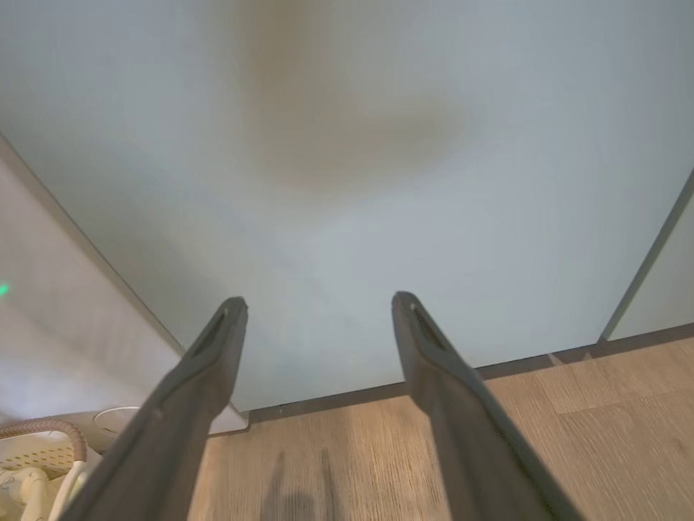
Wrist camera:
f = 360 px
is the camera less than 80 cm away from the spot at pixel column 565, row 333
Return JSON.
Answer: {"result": true}
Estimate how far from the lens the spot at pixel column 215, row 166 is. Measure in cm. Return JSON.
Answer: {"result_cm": 19.2}
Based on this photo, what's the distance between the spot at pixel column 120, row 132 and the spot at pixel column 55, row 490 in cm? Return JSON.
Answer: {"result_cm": 38.5}
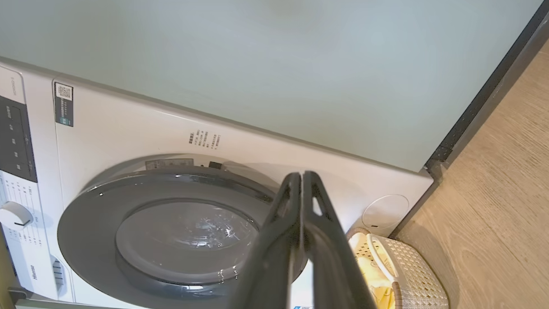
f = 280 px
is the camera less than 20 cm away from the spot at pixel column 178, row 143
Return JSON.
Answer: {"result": false}
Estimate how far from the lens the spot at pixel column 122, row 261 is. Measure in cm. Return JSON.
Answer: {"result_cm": 61.7}
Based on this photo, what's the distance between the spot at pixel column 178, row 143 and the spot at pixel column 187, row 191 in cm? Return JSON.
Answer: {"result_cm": 8.1}
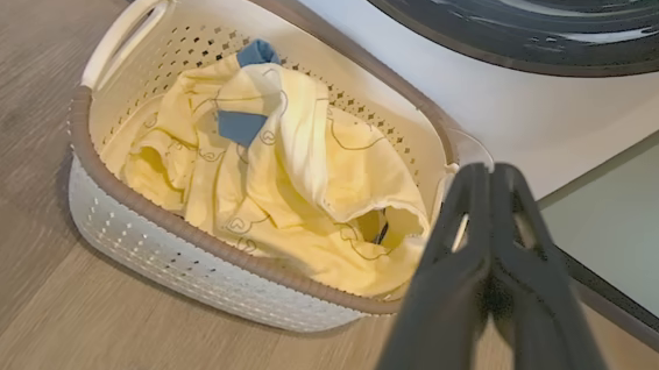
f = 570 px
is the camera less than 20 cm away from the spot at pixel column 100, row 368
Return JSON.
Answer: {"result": false}
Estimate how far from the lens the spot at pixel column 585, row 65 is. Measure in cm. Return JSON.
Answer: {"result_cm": 39.9}
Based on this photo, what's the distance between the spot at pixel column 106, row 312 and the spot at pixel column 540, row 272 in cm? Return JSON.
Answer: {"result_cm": 47.8}
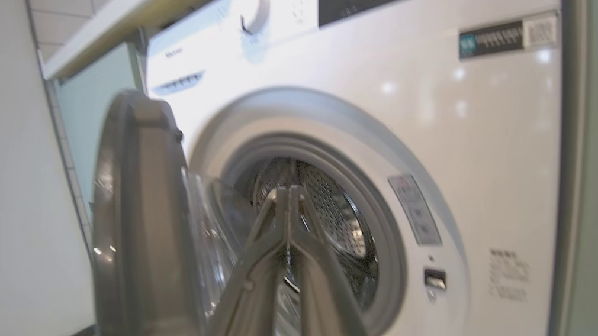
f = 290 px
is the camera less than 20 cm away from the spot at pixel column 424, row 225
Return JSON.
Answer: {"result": false}
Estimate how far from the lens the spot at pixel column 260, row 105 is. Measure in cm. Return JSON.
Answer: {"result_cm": 37.8}
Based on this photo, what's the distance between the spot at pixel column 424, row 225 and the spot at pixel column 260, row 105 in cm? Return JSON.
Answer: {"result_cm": 23.9}
